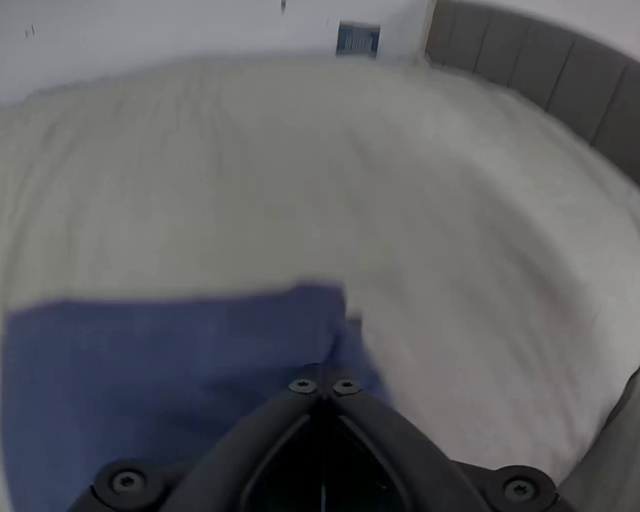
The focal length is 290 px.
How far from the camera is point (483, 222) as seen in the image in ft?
0.931

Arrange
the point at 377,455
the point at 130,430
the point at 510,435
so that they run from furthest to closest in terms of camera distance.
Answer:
1. the point at 510,435
2. the point at 130,430
3. the point at 377,455

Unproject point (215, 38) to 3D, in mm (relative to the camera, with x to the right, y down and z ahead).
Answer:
(-379, -764, 779)

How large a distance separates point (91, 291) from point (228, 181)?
0.168 meters

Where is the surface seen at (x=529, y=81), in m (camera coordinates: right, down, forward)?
(0.569, -0.465, 0.541)

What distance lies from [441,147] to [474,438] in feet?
1.237

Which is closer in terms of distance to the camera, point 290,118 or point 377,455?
point 377,455

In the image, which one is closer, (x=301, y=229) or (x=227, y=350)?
(x=227, y=350)

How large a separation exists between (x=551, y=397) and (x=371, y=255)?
0.195 metres

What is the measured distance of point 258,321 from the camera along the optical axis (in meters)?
0.182

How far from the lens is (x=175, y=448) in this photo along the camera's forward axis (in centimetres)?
12.3

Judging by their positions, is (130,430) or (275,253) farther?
(275,253)

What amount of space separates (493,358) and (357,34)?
1.194 metres

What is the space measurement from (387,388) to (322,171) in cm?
22.8

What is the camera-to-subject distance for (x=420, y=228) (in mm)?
264

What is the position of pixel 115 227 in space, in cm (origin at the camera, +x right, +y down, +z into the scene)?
(-18.8, -2.4, 22.1)

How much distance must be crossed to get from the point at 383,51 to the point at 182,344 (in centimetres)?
127.0

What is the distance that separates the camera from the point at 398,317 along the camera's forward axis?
7.94 inches

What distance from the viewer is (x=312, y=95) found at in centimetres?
47.2

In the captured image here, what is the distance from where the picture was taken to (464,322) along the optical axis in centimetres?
20.2

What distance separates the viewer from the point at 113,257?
0.201 meters

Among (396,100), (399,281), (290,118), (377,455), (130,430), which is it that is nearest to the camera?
(377,455)

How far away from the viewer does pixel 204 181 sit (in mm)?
273
